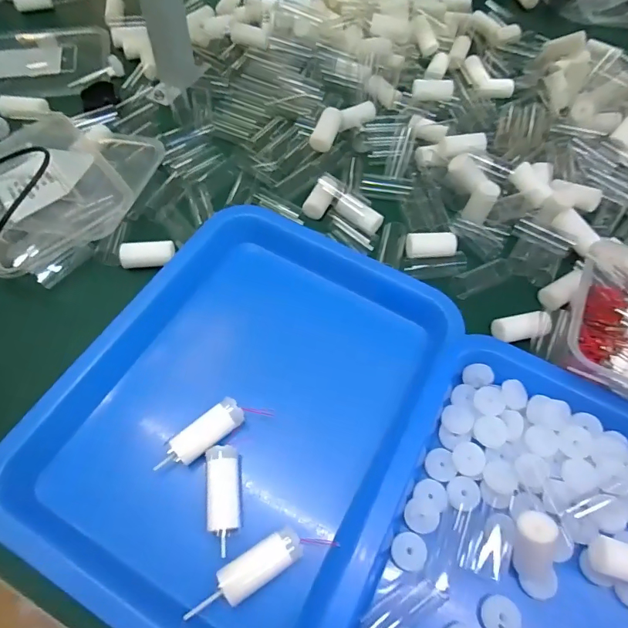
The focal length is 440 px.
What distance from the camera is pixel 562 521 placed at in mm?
276

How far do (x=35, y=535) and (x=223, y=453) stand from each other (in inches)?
4.41

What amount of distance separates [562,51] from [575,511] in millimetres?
508

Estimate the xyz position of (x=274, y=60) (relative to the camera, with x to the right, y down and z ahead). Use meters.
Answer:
(-0.045, -0.286, 0.493)

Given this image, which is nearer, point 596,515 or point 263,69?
point 596,515

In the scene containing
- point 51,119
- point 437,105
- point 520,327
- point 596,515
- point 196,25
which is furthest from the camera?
point 196,25

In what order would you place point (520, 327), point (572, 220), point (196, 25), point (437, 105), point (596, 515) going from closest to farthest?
point (596, 515) < point (520, 327) < point (572, 220) < point (437, 105) < point (196, 25)

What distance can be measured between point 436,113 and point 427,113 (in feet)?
0.038

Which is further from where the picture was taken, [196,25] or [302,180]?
[196,25]

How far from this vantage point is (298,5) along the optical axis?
0.519m

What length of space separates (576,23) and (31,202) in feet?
2.400

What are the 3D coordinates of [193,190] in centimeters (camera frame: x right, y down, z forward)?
(-11.1, -11.4, 40.2)

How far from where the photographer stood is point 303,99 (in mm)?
466

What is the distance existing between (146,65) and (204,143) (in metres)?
0.153

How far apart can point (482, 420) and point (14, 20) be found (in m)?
0.704

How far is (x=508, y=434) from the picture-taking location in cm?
29.5

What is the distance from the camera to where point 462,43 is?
54.3 centimetres

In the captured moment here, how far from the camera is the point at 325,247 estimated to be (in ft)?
1.202

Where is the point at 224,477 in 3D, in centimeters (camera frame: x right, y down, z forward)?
(-5.5, 10.2, 27.2)

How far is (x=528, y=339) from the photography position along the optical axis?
1.100ft

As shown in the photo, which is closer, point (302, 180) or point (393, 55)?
point (302, 180)

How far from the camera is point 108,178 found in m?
0.378

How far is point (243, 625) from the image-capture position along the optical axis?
0.245m
